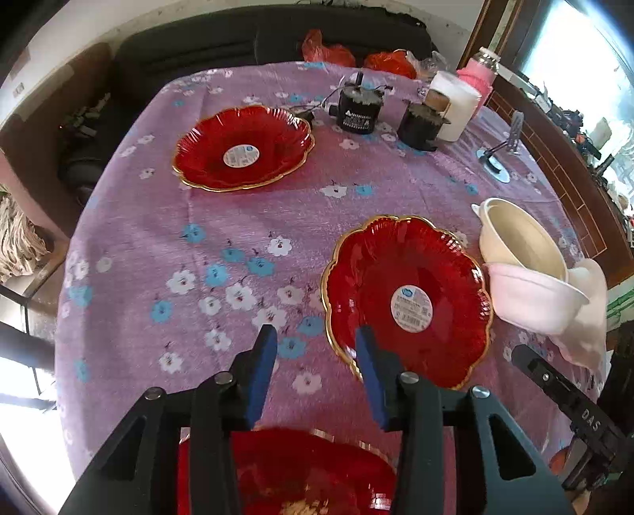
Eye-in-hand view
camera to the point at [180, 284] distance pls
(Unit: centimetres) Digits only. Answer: 19.2
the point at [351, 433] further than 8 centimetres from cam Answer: yep
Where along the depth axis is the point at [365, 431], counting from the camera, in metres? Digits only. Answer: 0.161
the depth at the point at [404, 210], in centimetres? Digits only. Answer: 25.1
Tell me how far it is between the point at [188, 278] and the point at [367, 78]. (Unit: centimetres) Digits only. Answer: 49.2
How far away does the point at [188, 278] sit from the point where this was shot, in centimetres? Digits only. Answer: 19.5
